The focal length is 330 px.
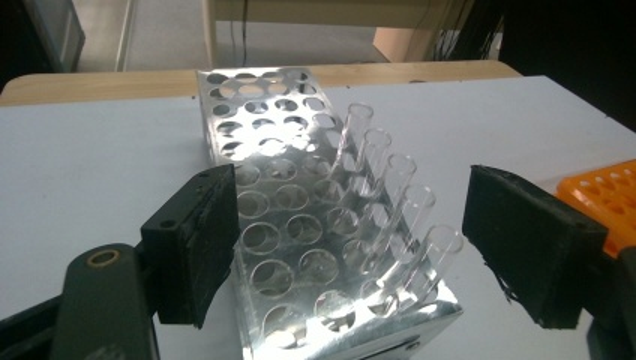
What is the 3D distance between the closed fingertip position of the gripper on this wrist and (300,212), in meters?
0.076

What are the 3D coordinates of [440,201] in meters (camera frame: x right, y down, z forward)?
(0.118, 0.021, 0.314)

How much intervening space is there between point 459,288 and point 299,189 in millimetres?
154

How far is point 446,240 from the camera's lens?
0.449 feet

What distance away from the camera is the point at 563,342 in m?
0.231

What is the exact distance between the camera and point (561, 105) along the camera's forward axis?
50.3cm

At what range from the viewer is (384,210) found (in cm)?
19.4

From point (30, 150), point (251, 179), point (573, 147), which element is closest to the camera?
point (251, 179)

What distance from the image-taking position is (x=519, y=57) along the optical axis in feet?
4.223

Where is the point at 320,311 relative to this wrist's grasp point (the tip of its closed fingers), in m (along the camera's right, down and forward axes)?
(-0.009, 0.057, 0.034)

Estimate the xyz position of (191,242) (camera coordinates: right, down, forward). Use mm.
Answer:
(-26, 13, 66)

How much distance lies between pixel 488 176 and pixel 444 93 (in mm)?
427

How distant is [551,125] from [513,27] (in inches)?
43.46

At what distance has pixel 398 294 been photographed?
158mm

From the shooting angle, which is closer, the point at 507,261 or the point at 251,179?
the point at 507,261

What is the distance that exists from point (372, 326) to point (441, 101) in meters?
0.387

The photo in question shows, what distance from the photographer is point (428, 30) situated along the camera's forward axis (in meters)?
1.705

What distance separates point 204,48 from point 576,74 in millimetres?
1788

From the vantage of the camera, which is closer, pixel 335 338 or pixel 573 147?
pixel 335 338

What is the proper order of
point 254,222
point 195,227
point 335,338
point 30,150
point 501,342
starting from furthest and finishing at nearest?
point 30,150, point 501,342, point 254,222, point 335,338, point 195,227

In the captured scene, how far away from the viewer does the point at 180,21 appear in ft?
7.009

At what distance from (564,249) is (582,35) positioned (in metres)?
1.324

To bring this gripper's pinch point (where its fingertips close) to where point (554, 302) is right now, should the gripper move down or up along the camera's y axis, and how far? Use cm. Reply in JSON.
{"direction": "down", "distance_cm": 2.5}

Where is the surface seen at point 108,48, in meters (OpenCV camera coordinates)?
(-1.135, -0.714, 1.751)

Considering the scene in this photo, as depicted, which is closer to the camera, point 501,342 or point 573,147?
point 501,342

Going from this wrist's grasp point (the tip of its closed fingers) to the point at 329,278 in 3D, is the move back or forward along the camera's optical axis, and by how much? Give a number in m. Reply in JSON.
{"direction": "forward", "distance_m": 0.045}

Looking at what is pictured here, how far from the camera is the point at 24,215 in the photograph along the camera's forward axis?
0.778 feet
